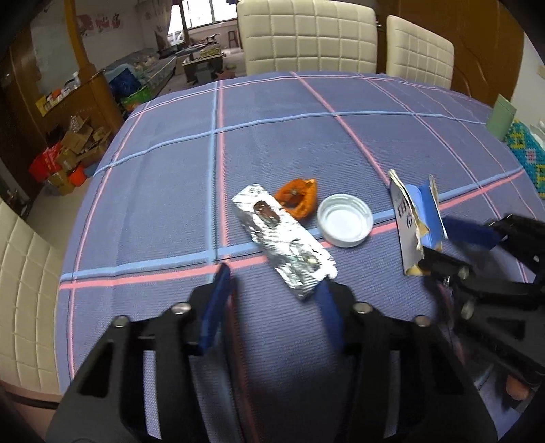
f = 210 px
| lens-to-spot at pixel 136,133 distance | 26.3 cm |
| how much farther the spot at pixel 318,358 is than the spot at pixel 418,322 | 3.8 cm |
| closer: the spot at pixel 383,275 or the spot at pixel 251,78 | The spot at pixel 383,275 |
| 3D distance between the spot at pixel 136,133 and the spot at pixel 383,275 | 36.7 cm |
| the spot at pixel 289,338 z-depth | 10.8 cm |
